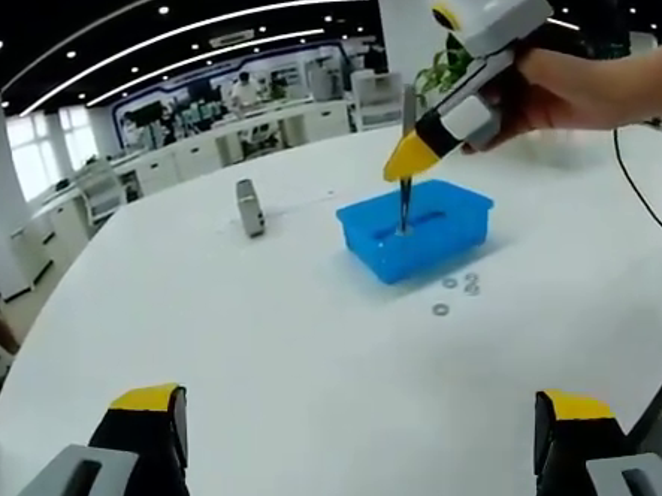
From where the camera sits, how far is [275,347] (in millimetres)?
285

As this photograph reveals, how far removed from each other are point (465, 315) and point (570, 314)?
0.347ft

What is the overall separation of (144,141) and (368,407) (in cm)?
589.4

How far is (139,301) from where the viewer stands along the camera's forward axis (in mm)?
400

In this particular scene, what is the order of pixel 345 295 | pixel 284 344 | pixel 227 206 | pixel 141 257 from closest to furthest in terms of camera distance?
pixel 284 344, pixel 345 295, pixel 141 257, pixel 227 206

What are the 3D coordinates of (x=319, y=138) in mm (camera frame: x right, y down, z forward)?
(-117, -958, 2644)

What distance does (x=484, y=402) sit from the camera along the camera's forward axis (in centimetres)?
18.9

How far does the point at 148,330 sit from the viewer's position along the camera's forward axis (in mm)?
337

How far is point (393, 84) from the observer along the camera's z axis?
2.65 m

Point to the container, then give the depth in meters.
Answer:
[452, 223], 0.328 meters

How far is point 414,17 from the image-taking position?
259.0cm

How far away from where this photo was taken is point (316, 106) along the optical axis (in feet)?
8.37

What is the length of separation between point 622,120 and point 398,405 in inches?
10.58

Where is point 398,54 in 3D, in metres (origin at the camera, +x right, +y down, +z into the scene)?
(0.731, -2.248, 3.100)

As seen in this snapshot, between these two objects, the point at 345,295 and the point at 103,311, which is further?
the point at 103,311

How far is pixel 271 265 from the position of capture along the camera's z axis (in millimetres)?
417

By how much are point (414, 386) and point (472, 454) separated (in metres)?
0.07

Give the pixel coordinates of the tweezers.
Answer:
[404,203]

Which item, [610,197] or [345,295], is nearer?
[345,295]
